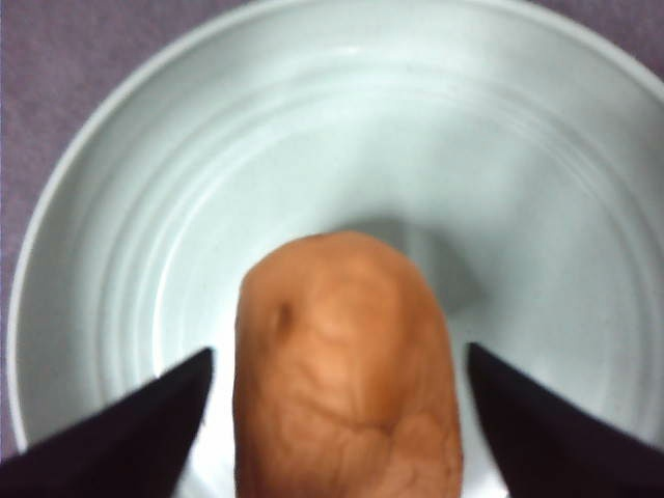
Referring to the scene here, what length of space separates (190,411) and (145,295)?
54 mm

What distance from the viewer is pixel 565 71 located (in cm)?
12.0

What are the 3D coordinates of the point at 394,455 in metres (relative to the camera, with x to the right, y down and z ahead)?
(0.010, 0.039, 0.087)

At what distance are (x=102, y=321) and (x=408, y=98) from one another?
0.367ft

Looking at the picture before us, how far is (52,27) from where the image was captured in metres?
0.157

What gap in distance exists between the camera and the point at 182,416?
98mm

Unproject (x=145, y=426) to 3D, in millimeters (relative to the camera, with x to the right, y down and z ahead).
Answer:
(-35, 32, 85)

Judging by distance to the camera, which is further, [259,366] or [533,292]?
[533,292]

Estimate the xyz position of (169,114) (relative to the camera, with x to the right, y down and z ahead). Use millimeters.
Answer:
(-48, -37, 133)

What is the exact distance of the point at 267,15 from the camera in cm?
12.5

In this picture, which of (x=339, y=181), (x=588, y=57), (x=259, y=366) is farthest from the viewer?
(x=339, y=181)

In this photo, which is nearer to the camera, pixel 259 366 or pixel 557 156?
pixel 259 366

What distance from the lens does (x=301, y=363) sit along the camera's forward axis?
89mm

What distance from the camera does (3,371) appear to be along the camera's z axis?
16.0cm

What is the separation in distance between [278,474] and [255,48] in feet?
0.348

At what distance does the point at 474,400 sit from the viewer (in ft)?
0.374

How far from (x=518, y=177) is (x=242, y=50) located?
0.278 ft

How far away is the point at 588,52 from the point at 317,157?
0.074 m

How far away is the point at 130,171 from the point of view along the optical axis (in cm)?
13.5

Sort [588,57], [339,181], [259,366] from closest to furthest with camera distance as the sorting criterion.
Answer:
1. [259,366]
2. [588,57]
3. [339,181]

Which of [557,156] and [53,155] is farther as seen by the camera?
[53,155]

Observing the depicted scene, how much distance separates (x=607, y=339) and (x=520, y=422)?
55mm

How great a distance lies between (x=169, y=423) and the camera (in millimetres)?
93
